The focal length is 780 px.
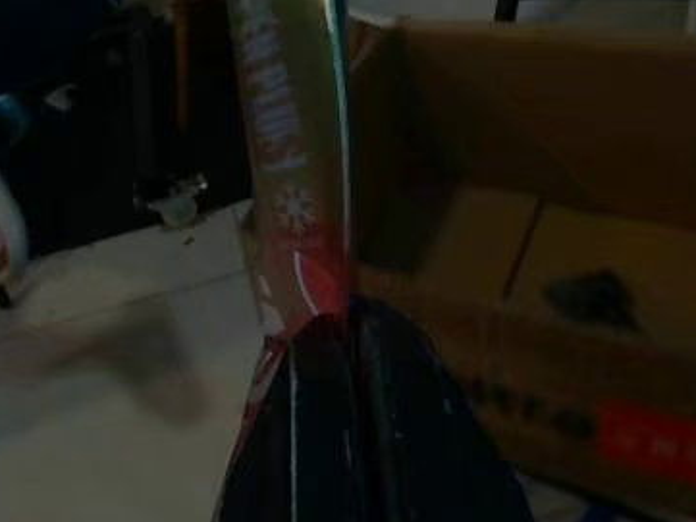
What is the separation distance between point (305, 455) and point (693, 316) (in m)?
0.589

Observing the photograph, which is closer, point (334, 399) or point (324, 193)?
point (334, 399)

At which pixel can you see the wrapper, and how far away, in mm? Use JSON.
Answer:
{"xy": [282, 133], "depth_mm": 121}

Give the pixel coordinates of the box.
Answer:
(596, 230)

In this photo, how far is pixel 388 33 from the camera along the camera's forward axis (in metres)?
0.646

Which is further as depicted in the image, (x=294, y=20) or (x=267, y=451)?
(x=294, y=20)

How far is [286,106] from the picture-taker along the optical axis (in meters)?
0.119

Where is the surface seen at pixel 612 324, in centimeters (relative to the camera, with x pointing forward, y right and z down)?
(58.9, 19.2, 4.6)

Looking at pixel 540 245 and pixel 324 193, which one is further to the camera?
pixel 540 245

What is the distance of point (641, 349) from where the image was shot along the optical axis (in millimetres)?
392

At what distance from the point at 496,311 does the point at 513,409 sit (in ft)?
0.288

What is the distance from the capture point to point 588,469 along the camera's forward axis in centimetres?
48.7

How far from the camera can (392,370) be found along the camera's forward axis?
0.280 ft

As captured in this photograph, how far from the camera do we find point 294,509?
69 mm

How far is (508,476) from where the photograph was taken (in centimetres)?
7.8

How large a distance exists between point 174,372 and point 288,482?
1.054 meters

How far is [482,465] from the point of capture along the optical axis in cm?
7.7

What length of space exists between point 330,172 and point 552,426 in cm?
39.3

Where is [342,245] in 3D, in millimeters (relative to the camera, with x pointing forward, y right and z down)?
(112, -1, -2)
